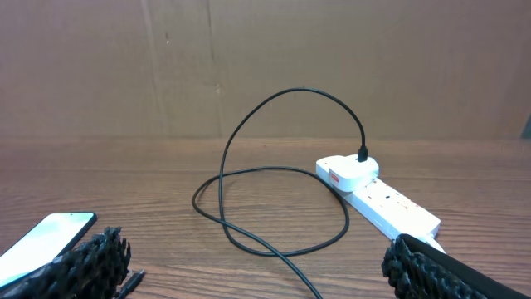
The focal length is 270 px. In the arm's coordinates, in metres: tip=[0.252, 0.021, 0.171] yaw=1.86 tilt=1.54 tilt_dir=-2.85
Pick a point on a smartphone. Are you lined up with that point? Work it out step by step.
Smartphone: pixel (56, 233)
Where the gripper would land if it went straight down: below the image
Offset right in the image ≈ -0.289 m
Offset up in the image ≈ 0.200 m
Image right, in the arm's axes = (cos(yaw), sin(yaw)) = (cos(1.86), sin(1.86)) = (-0.285, 0.958)
Image up, in the arm's axes = (-sin(yaw), cos(yaw)) = (-0.958, -0.285)
Move = offset right × image right + offset up × image up = -0.289 × (-0.285, 0.958) + 0.200 × (-0.958, -0.285) = (-0.109, -0.334) m
Goal = tip + move = (0.252, 0.021) + (-0.109, -0.334) = (0.143, -0.313) m
Length of the move = √((-0.109)² + (-0.334)²) = 0.351 m
Lined up (within 0.02 m)? 0.351 ≥ 0.02, so no
